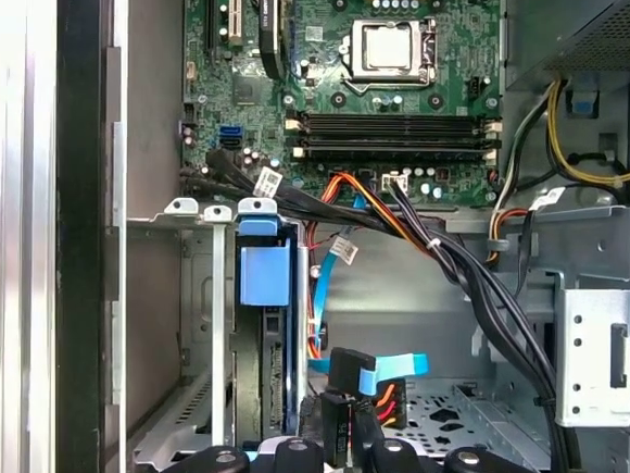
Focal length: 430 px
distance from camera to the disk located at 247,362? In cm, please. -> 19.6 centimetres
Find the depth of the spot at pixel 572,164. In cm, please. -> 34.1 centimetres
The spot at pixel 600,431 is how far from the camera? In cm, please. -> 20.6 centimetres
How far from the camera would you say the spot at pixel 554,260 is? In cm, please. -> 25.5 centimetres
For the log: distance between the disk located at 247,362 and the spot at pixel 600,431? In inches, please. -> 6.9 inches
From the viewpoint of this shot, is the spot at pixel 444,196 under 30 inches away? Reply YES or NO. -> YES
